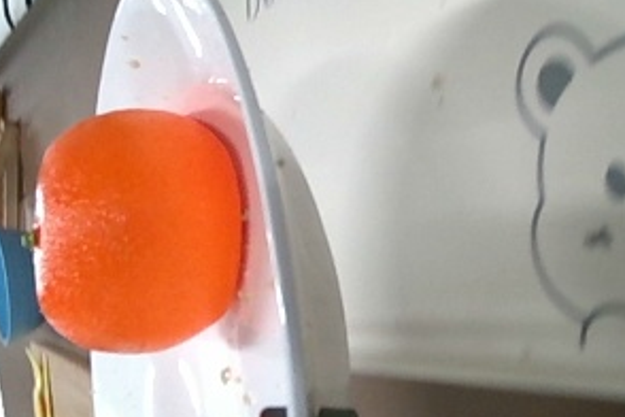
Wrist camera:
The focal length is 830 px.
**Does a rightward nudge carry the plate @ 175,411 away from the centre or toward the centre of the image?**
toward the centre

**Which side edge, right or left, would the orange @ 137,190 leave the frame through if it took the longest horizontal path out?**
right

